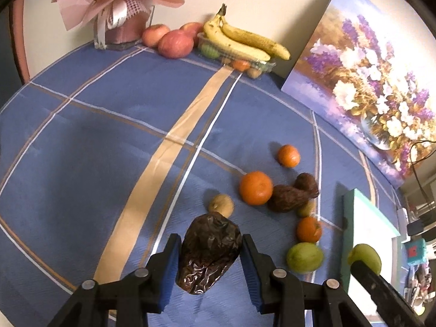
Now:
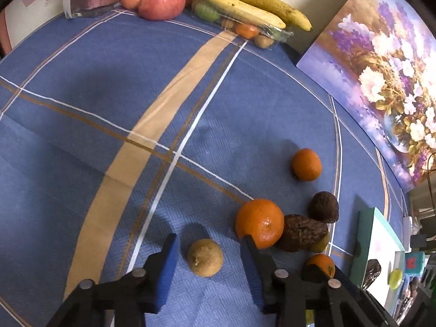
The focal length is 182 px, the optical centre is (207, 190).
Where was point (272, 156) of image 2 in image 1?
[263, 151]
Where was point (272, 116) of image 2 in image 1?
[262, 126]
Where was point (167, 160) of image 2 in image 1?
[192, 151]
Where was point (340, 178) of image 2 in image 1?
[320, 168]
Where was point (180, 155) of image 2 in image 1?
[200, 148]
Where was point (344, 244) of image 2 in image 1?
[331, 218]
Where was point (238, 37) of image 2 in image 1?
[235, 71]
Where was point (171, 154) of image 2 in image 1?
[195, 147]
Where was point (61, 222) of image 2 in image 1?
[116, 186]
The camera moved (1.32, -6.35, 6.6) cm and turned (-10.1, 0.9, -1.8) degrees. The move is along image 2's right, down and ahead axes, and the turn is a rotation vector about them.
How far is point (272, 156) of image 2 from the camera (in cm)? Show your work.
Same point in image 1: (263, 151)
Lens distortion: small
Without the rotation = (263, 151) rotated by (10.1, -0.9, 1.8) degrees = (265, 118)
Disparity in y = 118 - 156 = -38 px
Pixels from centre = 118 - 190 = -72 px
Depth = (focal length * move down - pixels from centre * move ahead) / disparity = (182 * (-6.35) - (-72) * 6.6) / (-38) = (-1155.7 - (-475.2)) / (-38) = -680.5 / (-38) = 17.9 cm
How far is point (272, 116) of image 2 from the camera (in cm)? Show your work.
Same point in image 1: (262, 126)
Lens distortion: too large to triangulate
Depth ~ 19.1 cm
